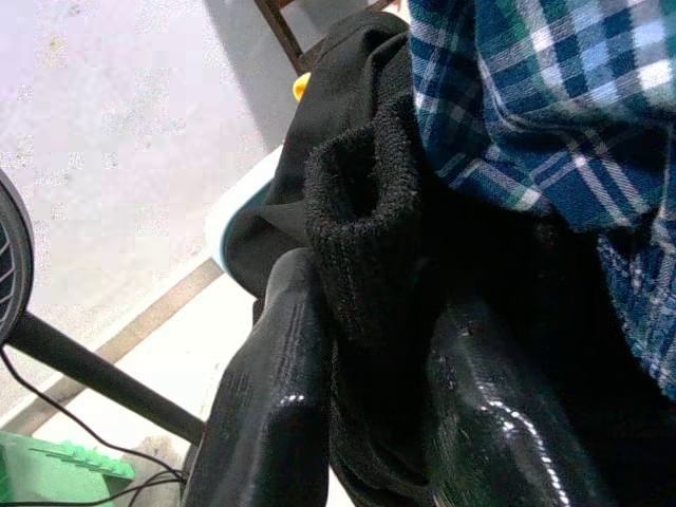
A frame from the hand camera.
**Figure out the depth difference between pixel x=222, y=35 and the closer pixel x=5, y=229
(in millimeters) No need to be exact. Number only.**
559

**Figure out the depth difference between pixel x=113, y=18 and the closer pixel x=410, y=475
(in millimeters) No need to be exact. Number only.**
732

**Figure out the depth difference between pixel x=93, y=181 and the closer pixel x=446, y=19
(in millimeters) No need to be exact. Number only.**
834

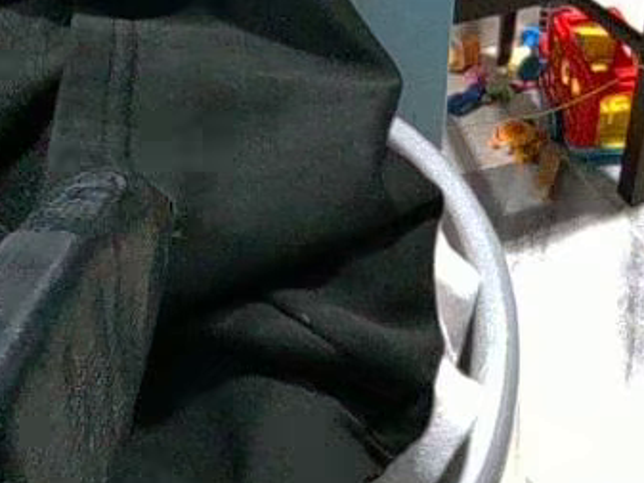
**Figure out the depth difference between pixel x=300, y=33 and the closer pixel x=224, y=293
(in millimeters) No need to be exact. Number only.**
75

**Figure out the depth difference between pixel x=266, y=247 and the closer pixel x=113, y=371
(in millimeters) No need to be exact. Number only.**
100

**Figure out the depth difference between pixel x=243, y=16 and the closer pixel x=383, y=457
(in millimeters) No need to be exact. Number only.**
67

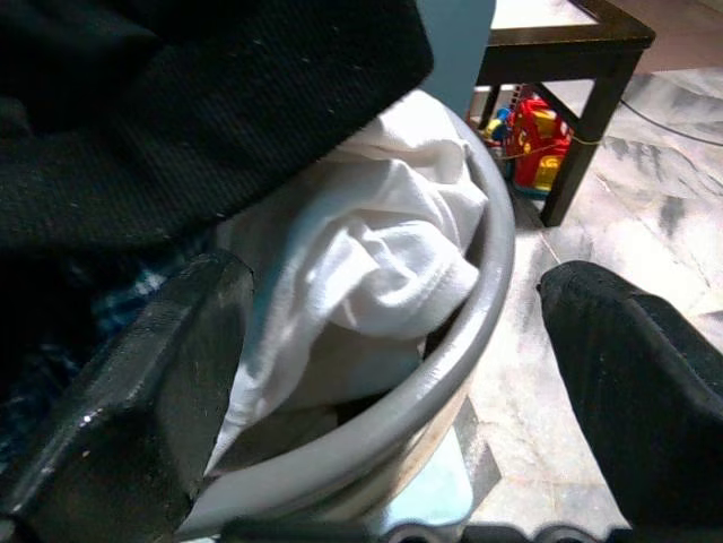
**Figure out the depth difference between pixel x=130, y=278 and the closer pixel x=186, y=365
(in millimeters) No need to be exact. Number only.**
34

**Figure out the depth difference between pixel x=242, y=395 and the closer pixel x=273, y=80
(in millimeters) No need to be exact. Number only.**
33

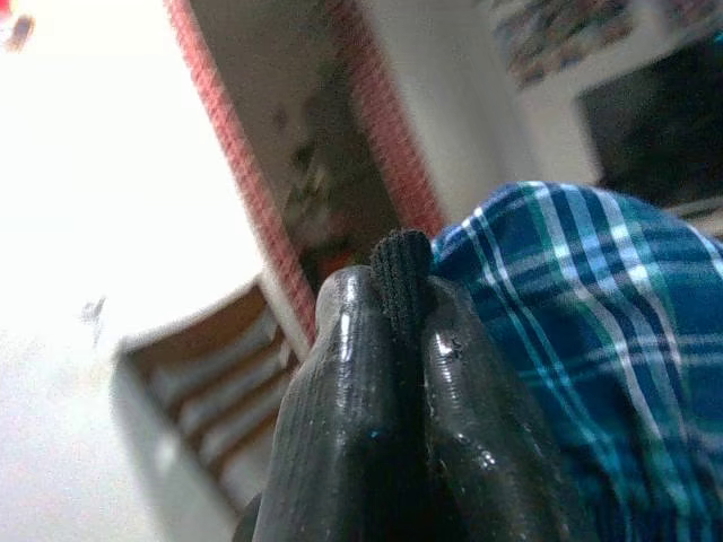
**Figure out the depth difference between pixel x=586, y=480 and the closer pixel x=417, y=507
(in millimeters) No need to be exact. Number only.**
33

